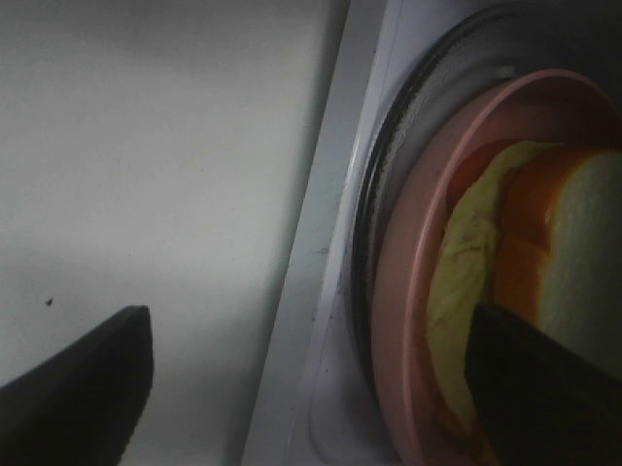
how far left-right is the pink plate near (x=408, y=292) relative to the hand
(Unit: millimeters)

Right: 36 mm

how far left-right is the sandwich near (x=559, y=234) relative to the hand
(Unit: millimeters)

Right: 101 mm

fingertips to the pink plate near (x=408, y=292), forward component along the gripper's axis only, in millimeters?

50 mm

